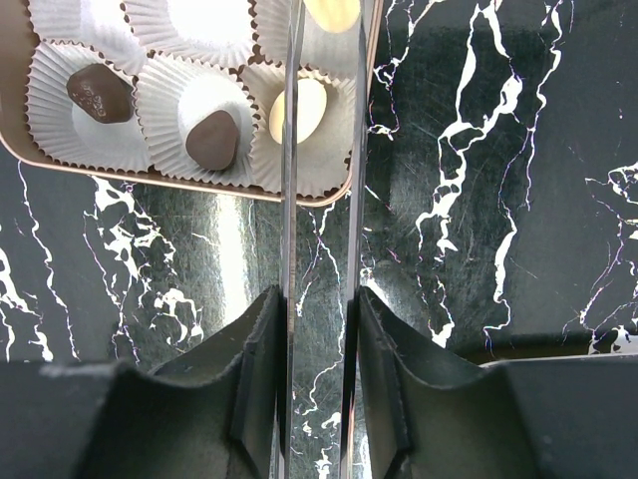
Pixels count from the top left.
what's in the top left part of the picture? a box of chocolates
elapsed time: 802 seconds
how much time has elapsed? 802 seconds
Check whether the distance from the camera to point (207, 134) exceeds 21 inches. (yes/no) no
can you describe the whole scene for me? a box with frilly white paper cups sits on a black surface with white marble-like veins. some of the cups hold dark brown or cream coloured chocolates, and others are empty. a gripper with two long, shiny metal fingers reaches up from the bottom, with a cream piece near the tips.
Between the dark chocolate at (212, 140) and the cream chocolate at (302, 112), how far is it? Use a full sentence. The direct distance between the cream chocolate at (302, 112) and the dark chocolate at (212, 140) works out to 2.1 inches.
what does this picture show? a gripper with long metal fingers reaching over a partly filled box of chocolates on a black marble-patterned surface.
